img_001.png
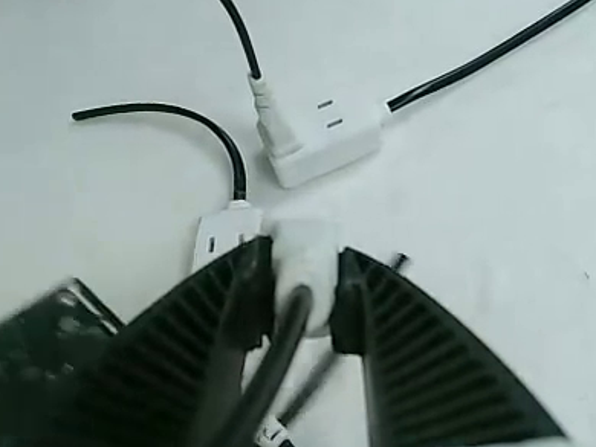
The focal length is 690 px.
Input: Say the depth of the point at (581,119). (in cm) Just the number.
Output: 28.5
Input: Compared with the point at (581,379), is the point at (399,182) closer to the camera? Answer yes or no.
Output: no
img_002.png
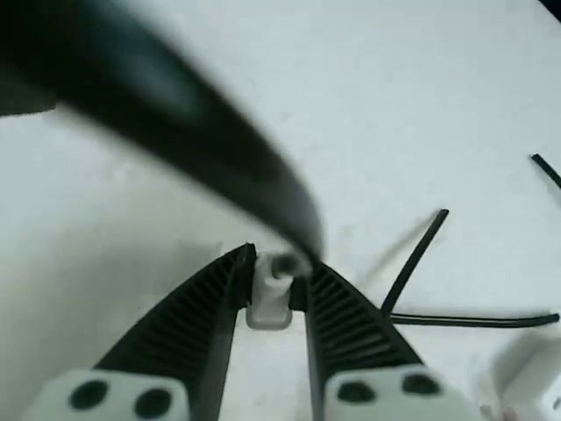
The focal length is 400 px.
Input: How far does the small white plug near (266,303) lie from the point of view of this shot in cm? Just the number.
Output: 12.3
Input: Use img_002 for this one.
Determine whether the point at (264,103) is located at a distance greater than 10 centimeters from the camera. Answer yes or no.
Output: yes
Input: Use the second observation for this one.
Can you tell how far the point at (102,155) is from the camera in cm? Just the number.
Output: 19.5
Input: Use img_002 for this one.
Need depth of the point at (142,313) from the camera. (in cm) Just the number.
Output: 17.0
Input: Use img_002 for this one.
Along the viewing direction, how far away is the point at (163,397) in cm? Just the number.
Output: 7.2
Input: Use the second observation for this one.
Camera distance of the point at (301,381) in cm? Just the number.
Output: 17.2
